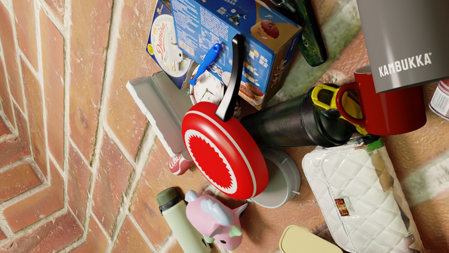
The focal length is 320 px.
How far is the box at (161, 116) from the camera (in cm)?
72.8
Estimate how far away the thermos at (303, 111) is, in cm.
53.3
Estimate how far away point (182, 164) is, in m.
0.84
